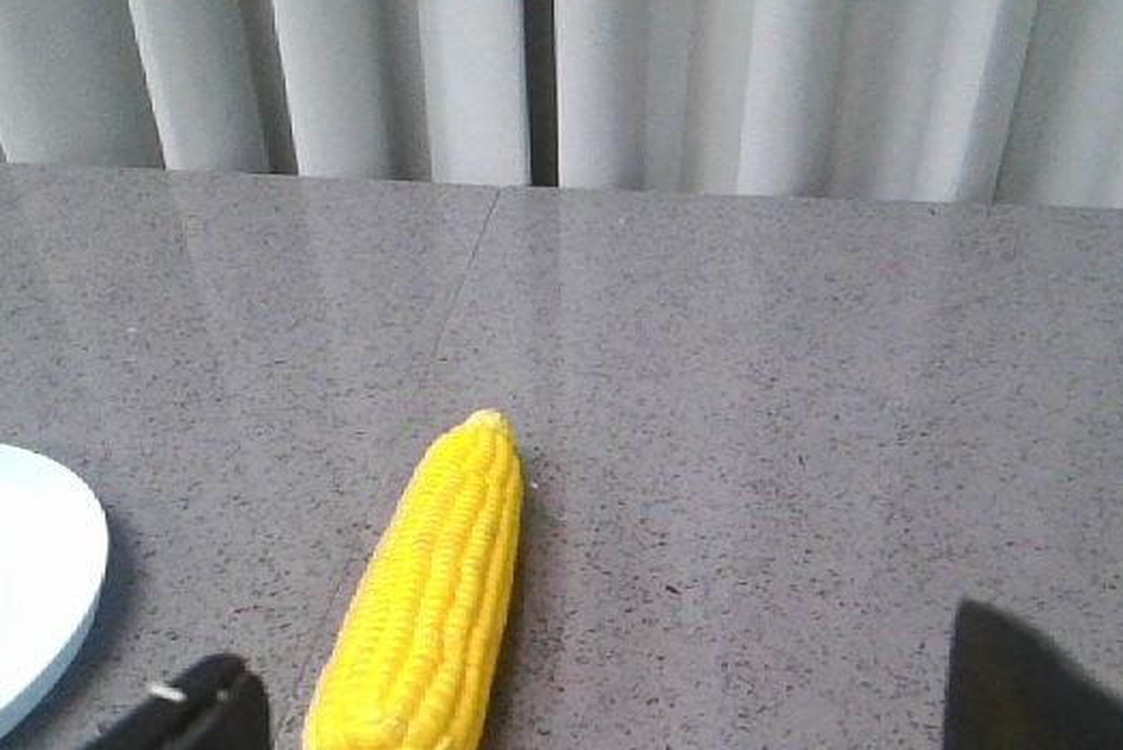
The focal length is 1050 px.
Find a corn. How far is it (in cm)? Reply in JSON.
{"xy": [398, 710], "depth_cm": 28.9}
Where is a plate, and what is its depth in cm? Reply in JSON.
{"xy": [11, 538], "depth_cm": 40.2}
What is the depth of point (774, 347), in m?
0.529
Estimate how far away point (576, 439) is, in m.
0.467
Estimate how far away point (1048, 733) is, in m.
0.095
